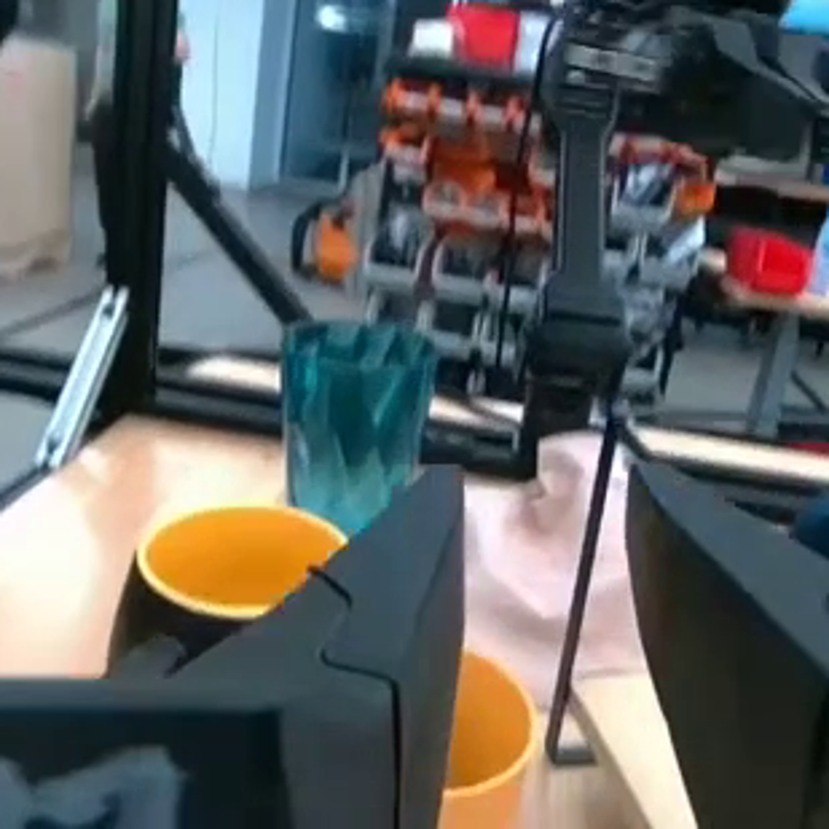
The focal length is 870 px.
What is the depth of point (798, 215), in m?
3.710
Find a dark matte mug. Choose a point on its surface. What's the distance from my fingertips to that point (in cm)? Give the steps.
Where the fingertips would meet: at (545, 500), depth ≈ 10.9 cm
Dark matte mug: at (226, 559), depth ≈ 37.6 cm
Forward = object depth - fingertip depth = 37.6 - 10.9 = 26.7 cm
Right of the fingertips ≈ -11.2 cm
Down from the fingertips ≈ 7.1 cm
Distance = √(forward² + right² + down²) = √(26.7² + (-11.2)² + 7.1²) = 29.8 cm
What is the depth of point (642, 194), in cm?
215.3
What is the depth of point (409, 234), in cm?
231.0
